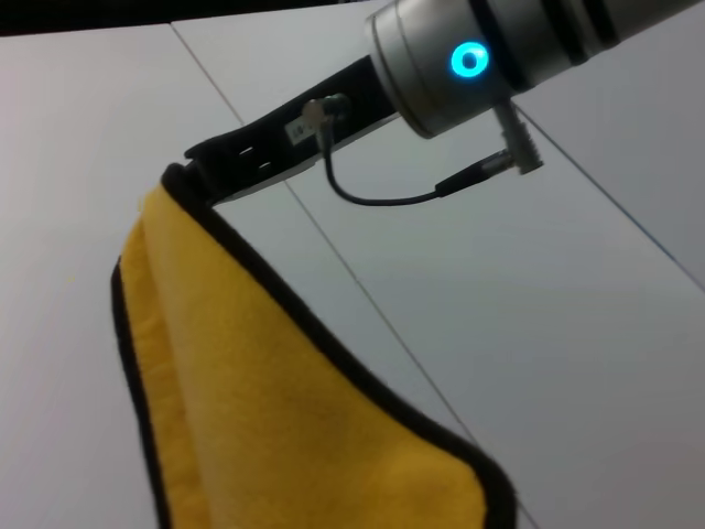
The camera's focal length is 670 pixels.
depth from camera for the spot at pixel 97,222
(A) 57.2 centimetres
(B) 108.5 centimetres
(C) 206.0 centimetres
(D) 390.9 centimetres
(A) 57.2 centimetres
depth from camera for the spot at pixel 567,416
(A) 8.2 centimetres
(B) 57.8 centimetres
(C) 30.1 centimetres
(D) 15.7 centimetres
(B) 57.8 centimetres
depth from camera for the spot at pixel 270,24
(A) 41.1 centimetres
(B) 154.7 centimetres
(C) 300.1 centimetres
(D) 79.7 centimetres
(D) 79.7 centimetres
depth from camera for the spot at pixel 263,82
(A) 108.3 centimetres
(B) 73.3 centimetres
(B) 73.3 centimetres
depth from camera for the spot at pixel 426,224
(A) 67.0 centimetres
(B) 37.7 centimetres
(A) 67.0 centimetres
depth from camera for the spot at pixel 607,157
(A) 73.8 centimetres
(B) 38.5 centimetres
(A) 73.8 centimetres
